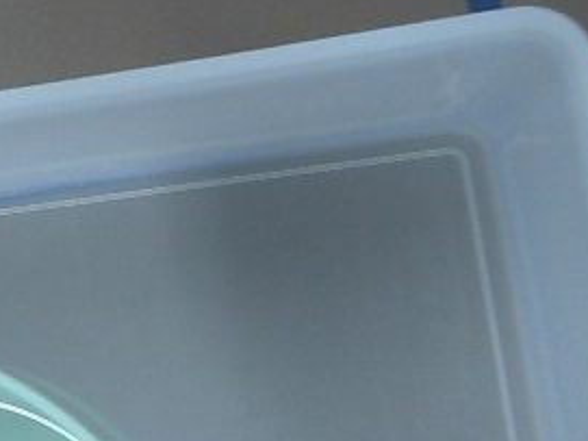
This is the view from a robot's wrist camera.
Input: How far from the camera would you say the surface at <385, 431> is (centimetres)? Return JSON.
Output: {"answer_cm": 29.1}
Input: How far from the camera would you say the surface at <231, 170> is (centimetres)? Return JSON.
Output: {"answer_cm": 29.6}
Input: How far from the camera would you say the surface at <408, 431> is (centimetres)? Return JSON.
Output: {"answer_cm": 29.1}
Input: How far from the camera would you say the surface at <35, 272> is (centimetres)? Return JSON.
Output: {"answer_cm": 29.2}
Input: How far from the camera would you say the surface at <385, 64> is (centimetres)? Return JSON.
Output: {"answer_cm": 22.2}
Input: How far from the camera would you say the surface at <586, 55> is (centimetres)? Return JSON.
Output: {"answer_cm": 21.6}
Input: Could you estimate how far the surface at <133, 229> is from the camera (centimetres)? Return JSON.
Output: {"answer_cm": 29.4}
